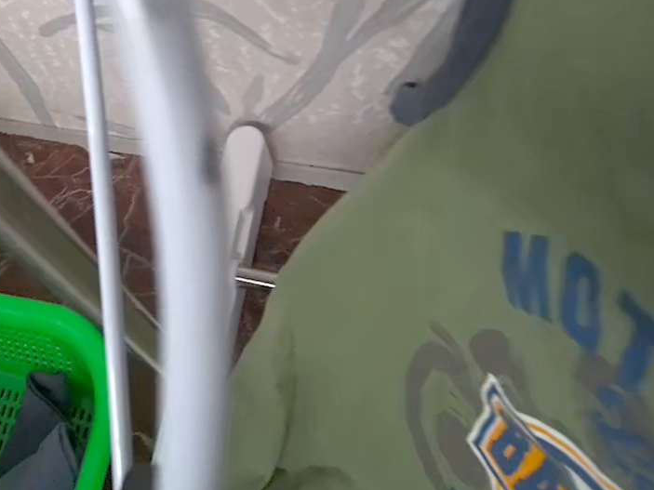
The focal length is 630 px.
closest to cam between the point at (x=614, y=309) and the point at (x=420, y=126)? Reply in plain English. Looking at the point at (x=614, y=309) and the point at (x=420, y=126), the camera sits closer to the point at (x=614, y=309).
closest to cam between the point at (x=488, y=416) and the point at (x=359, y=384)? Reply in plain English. Looking at the point at (x=488, y=416) and the point at (x=359, y=384), the camera sits closer to the point at (x=488, y=416).
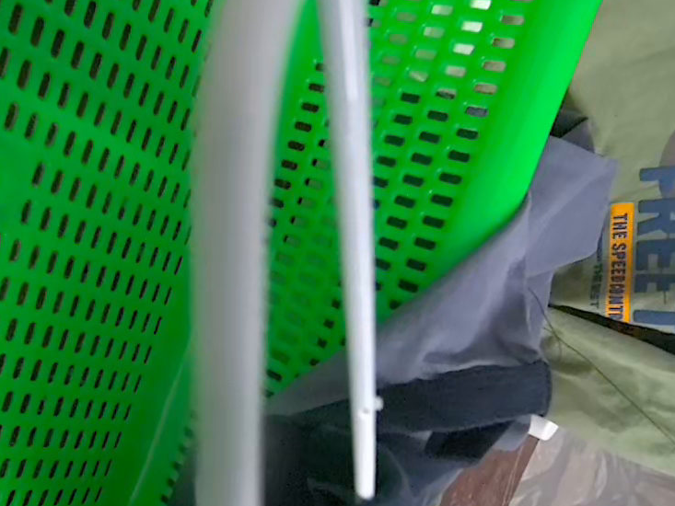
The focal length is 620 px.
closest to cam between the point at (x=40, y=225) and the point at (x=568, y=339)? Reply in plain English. Looking at the point at (x=40, y=225) and the point at (x=568, y=339), the camera sits closer to the point at (x=40, y=225).
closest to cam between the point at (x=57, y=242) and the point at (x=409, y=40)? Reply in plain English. Looking at the point at (x=57, y=242) and the point at (x=409, y=40), the camera sits closer to the point at (x=57, y=242).
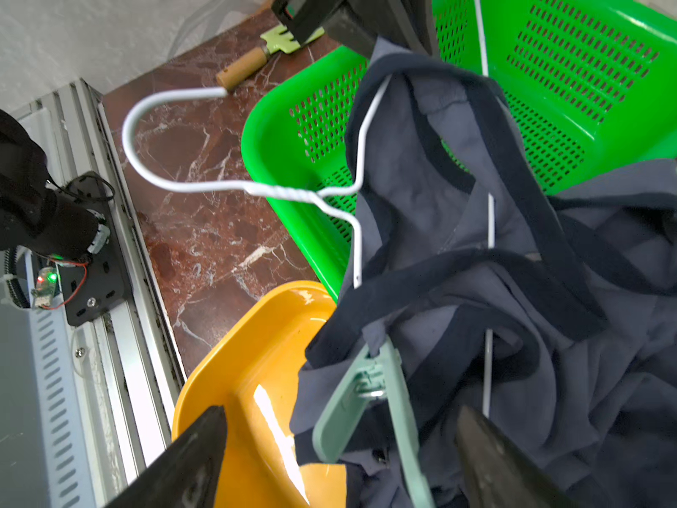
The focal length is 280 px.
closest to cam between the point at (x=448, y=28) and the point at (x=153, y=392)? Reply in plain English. Looking at the point at (x=448, y=28) and the point at (x=153, y=392), the camera sits closer to the point at (x=153, y=392).
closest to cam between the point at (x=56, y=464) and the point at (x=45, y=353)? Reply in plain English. Looking at the point at (x=56, y=464) and the point at (x=45, y=353), the camera sits closer to the point at (x=56, y=464).
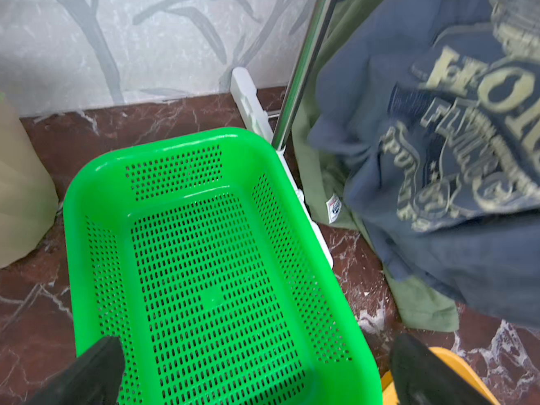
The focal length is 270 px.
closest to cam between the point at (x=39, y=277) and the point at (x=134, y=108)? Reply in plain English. Looking at the point at (x=39, y=277) and the point at (x=134, y=108), the camera sits closer to the point at (x=39, y=277).
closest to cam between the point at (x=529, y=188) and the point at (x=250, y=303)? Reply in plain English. Looking at the point at (x=529, y=188) and the point at (x=250, y=303), the camera sits closer to the point at (x=529, y=188).
